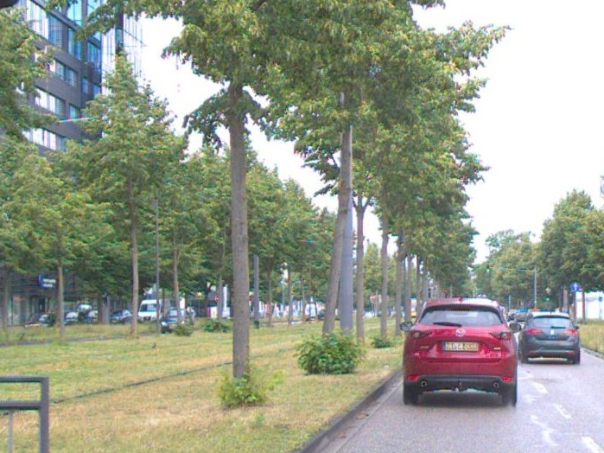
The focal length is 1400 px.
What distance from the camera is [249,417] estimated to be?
16272 mm

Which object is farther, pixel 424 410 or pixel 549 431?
pixel 424 410

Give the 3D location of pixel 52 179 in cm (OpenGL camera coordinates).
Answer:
(-841, 149, -4928)

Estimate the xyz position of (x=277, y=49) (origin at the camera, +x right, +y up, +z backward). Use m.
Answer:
(-0.27, 2.05, -17.39)

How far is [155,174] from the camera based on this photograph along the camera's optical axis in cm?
6215

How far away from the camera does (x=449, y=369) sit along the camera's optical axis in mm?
20930

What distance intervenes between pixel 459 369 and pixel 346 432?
446 cm

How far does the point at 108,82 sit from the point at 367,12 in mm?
44045

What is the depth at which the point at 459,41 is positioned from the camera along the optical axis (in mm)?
29546

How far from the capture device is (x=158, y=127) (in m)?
59.4

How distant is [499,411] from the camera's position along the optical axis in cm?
2052

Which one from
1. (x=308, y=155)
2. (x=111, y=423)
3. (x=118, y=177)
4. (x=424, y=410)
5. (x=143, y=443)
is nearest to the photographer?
(x=143, y=443)

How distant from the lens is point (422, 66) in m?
27.2

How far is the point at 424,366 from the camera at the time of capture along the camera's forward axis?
21.0 m

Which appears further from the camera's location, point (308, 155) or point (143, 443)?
point (308, 155)

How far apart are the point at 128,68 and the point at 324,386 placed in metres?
38.5

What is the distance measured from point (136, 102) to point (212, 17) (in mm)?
43530

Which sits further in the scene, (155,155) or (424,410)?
(155,155)

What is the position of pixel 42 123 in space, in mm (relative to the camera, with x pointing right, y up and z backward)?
(-7154, 2722, -40592)

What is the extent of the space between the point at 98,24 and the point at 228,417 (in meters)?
4.52

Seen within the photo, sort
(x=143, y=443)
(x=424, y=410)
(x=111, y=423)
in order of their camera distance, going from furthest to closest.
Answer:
(x=424, y=410), (x=111, y=423), (x=143, y=443)

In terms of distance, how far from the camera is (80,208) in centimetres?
5005

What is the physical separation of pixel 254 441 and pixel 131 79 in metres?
46.8
